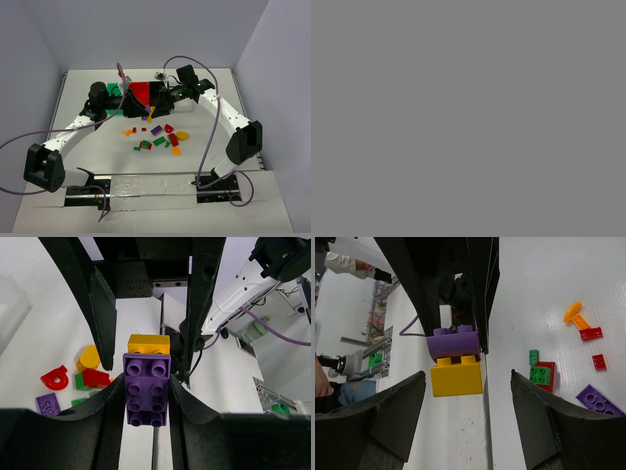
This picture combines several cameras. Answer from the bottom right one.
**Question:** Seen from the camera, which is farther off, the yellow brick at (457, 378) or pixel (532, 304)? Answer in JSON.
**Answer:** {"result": "pixel (532, 304)"}

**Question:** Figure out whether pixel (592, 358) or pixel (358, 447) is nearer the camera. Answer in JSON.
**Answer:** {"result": "pixel (358, 447)"}

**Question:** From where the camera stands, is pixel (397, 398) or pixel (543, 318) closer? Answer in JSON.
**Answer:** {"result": "pixel (397, 398)"}

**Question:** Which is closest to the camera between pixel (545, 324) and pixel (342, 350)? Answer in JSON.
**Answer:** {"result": "pixel (545, 324)"}

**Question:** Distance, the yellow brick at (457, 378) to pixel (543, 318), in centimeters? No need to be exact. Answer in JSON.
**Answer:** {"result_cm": 34}

